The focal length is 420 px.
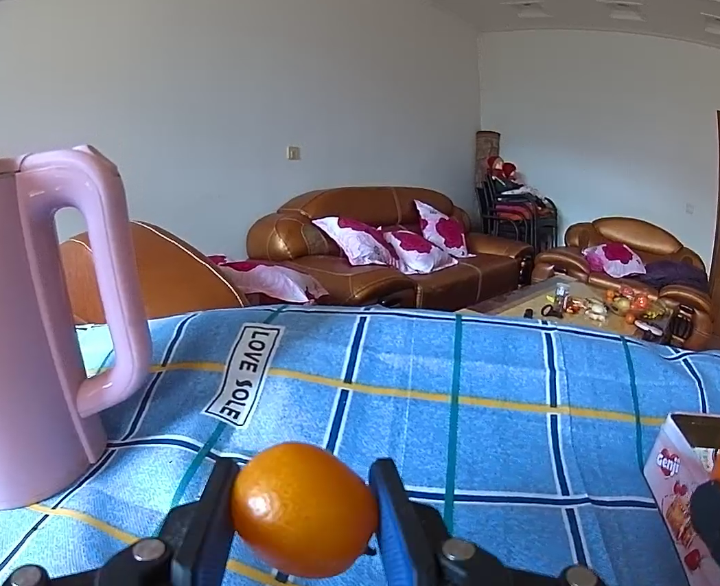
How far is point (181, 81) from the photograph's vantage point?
198.2 centimetres

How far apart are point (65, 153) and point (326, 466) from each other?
0.217 meters

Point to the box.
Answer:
(680, 513)

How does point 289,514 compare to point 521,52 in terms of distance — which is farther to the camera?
point 521,52

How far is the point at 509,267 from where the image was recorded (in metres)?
3.000

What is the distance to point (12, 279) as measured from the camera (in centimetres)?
17.6

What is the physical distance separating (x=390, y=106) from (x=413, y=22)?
1015 mm

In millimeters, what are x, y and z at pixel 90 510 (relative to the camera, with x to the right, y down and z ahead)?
(-154, 121, 181)

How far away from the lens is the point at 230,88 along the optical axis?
86.98 inches

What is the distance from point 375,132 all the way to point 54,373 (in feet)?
10.571

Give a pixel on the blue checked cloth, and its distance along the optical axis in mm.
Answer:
[488,376], 300 mm

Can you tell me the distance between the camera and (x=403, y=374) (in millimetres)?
305

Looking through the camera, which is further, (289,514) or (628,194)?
(628,194)

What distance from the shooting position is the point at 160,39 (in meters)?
1.828

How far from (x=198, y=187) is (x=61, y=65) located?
1069 millimetres

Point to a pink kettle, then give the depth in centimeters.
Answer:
[1, 334], 17.1 centimeters

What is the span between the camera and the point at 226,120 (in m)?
2.239

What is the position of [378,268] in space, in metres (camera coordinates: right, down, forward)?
(0.093, -0.121, 2.109)

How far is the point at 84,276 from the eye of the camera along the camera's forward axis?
1019 millimetres
